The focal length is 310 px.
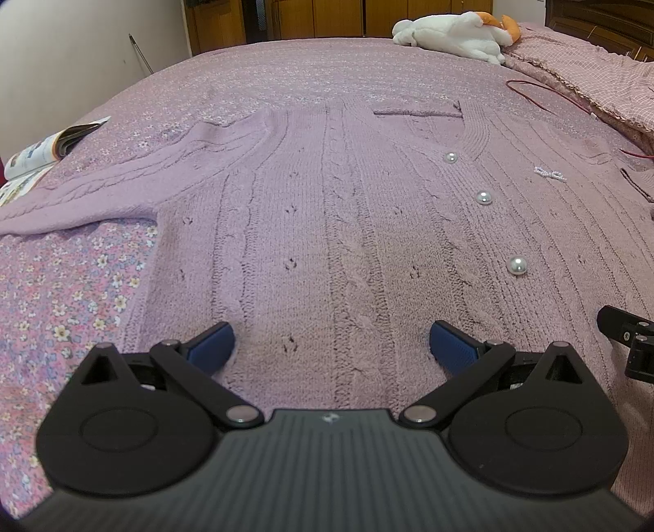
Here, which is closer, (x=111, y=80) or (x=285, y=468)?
(x=285, y=468)

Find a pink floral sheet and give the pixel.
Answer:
[61, 295]

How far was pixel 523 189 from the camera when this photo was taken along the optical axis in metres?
0.225

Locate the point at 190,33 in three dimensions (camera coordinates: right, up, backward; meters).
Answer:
(-1.574, 2.462, -2.461)

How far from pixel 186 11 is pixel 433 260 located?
3.794 meters

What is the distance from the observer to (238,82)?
50.8 centimetres

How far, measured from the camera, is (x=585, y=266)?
0.160 metres

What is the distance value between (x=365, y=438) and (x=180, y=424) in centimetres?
3.9

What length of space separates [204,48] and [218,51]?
6.957 ft

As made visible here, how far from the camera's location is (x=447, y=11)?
76.80 inches

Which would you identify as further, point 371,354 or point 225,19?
point 225,19

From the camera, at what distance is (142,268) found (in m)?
0.176

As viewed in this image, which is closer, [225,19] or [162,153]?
[162,153]

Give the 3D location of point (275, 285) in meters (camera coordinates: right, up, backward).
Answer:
(-0.030, -0.016, -0.162)

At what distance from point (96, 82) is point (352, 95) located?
88.81 inches

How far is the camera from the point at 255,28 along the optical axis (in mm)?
2393

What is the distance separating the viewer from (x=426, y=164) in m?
0.247

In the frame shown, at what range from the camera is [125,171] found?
279mm
